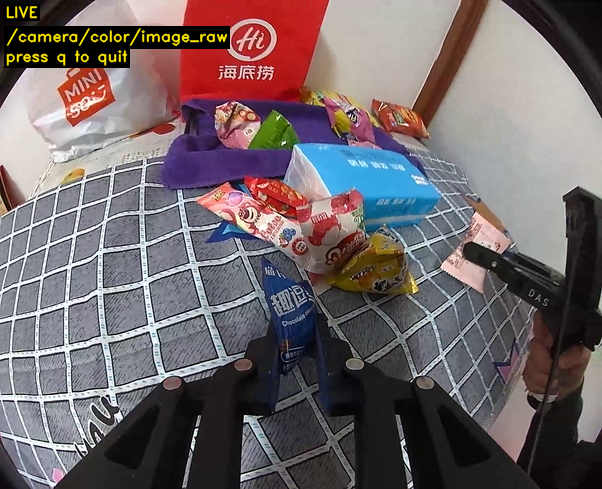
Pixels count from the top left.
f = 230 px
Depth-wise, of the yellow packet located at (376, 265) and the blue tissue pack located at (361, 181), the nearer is the yellow packet.
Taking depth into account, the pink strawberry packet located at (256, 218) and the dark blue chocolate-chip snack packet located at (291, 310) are 10.8 centimetres apart.
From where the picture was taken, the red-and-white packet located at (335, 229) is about 16.1 centimetres away.
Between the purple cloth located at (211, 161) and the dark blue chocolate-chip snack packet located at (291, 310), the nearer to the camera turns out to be the dark blue chocolate-chip snack packet.
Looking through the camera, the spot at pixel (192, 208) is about 20.2 centimetres away.
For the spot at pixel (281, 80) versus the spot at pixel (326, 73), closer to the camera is the spot at pixel (281, 80).
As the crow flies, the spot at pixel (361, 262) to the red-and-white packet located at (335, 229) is 3.1 centimetres.
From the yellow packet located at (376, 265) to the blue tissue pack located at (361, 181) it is 7.7 centimetres.
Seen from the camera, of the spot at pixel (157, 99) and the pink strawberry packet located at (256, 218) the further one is the spot at pixel (157, 99).
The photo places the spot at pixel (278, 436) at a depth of 11.0 centimetres.
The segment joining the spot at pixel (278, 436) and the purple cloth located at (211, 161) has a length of 23.5 centimetres.
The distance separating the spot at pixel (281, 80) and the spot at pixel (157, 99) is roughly 21.9 centimetres.
